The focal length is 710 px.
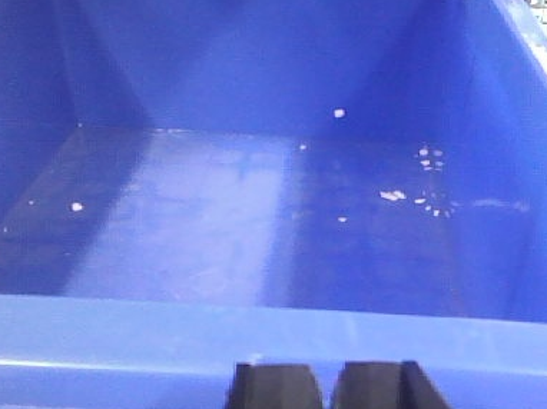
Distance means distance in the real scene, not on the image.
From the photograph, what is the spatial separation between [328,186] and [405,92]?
0.11 metres

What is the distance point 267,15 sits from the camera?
1.848 ft

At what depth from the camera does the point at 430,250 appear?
1.550ft

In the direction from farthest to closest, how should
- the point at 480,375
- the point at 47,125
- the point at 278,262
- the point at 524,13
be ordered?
the point at 47,125
the point at 278,262
the point at 524,13
the point at 480,375

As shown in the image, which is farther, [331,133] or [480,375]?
[331,133]

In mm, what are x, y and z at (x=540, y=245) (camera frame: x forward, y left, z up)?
(285, -110, -17)

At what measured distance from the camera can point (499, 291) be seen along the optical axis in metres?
0.35

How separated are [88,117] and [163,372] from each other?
20.19 inches

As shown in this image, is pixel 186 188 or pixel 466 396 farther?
pixel 186 188

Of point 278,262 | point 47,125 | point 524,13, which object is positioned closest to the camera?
point 524,13

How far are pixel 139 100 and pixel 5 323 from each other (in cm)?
47.9

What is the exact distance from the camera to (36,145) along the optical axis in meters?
0.55

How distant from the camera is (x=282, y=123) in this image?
611mm

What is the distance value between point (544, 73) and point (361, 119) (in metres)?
0.31

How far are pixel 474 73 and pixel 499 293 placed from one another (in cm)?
15.4

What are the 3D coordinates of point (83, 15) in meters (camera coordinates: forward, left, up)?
(0.577, 0.147, 0.149)

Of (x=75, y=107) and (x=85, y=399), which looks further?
(x=75, y=107)

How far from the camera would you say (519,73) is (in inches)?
12.96

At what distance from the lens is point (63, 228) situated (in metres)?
0.49

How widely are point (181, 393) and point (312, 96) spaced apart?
47.5 cm

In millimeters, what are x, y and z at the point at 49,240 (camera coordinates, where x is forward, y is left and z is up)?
(481, 146, -24)

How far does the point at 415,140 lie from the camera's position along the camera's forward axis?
60.4 centimetres

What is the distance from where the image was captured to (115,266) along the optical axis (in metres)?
0.46
